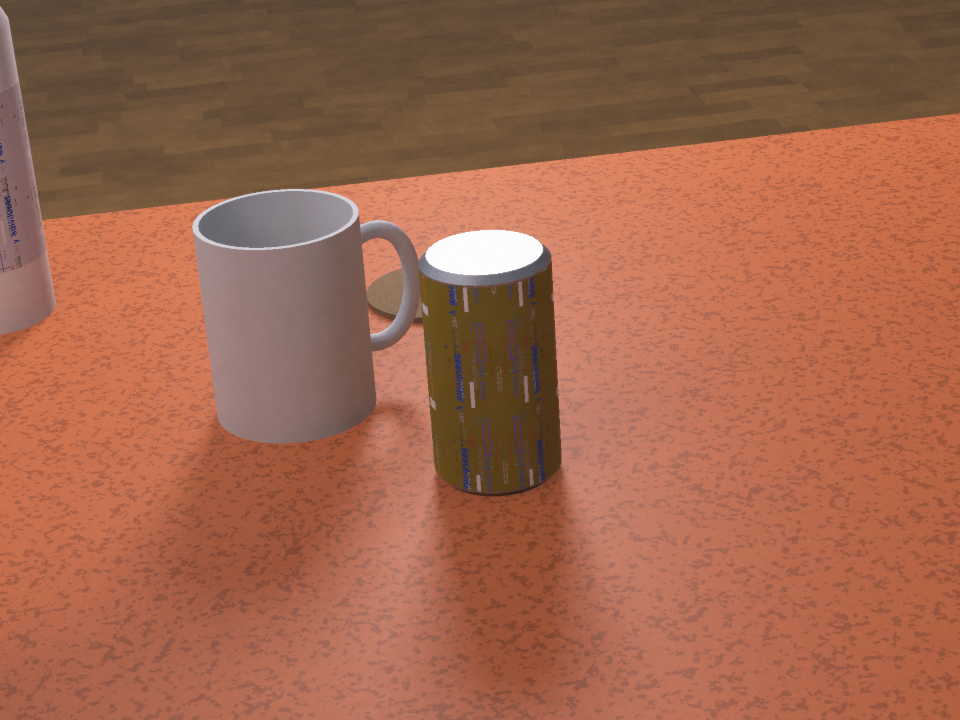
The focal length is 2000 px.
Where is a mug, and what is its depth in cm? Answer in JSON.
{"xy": [294, 312], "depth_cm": 105.1}
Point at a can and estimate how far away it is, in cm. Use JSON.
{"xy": [491, 361], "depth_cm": 97.8}
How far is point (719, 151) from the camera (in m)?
1.462
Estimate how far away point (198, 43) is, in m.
4.170
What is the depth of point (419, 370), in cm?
115.6
